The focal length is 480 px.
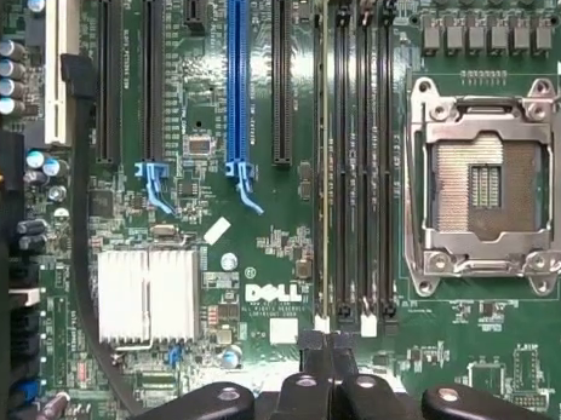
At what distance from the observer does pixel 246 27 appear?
22.3 centimetres

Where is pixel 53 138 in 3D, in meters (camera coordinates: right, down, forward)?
(-0.102, -0.032, 0.217)

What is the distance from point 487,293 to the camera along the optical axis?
0.223 meters

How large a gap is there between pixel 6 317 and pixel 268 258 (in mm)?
116

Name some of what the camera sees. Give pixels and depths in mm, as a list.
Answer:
- motherboard [213, 86]: 228 mm
- empty processor socket [491, 189]: 220 mm

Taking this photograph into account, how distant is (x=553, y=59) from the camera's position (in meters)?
0.220

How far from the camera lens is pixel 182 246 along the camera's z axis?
0.751 feet

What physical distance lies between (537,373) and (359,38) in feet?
0.593

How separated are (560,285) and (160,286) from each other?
0.188 metres

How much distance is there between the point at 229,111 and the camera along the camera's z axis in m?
0.220

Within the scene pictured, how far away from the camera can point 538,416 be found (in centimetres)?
9.1

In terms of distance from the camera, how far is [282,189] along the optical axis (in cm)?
22.7

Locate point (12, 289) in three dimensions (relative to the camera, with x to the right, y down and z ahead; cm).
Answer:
(-12.5, 3.7, 22.6)

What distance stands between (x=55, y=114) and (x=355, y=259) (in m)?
0.152

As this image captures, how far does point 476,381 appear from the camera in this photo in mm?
224
